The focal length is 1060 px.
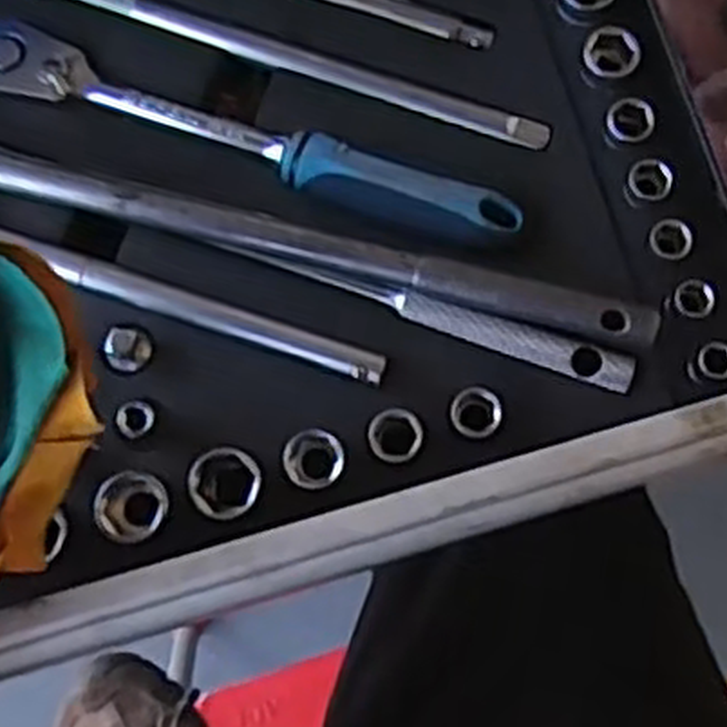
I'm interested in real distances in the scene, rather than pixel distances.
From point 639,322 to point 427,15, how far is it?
0.549 ft

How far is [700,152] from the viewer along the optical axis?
0.424 m

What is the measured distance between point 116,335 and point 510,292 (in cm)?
15.3

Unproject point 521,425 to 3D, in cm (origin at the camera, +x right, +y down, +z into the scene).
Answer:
(6.1, 2.4, 40.5)

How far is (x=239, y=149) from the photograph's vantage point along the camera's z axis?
1.446 ft

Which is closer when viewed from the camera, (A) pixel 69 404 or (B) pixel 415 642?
(A) pixel 69 404

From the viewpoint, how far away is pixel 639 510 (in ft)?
1.777

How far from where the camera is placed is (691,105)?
16.76 inches

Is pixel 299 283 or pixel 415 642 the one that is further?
pixel 415 642

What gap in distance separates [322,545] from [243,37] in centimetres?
22.3

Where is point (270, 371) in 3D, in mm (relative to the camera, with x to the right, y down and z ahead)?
(-36, 3, 419)

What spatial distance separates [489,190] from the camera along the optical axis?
1.389 feet

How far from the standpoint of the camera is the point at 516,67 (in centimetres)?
44.6

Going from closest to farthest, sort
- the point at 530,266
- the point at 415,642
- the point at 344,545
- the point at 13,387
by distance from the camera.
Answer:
the point at 13,387 < the point at 344,545 < the point at 530,266 < the point at 415,642

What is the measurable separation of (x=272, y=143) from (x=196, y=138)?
0.035 m

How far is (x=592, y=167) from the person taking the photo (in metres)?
0.435

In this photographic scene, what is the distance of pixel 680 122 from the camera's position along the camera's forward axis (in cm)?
42.7

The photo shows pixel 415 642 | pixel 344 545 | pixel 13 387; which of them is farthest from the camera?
pixel 415 642

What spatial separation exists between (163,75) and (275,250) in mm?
96

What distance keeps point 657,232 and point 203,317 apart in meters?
0.188

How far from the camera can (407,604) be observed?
1.650 feet

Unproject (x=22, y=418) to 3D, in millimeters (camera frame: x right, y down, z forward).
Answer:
(-94, 15, 305)

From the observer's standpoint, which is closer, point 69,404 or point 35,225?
point 69,404
